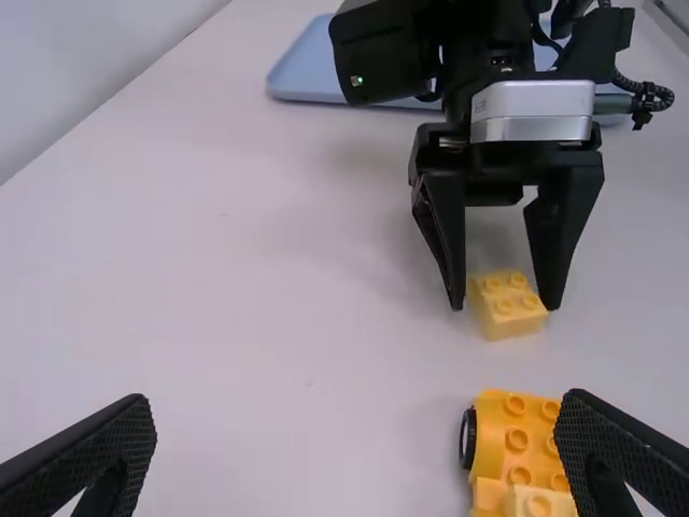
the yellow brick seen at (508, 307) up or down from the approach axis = Down
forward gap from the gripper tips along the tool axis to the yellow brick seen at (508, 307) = 13 cm
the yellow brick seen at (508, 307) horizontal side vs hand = Right
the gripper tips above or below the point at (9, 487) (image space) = Above
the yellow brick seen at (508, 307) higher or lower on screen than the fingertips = Higher
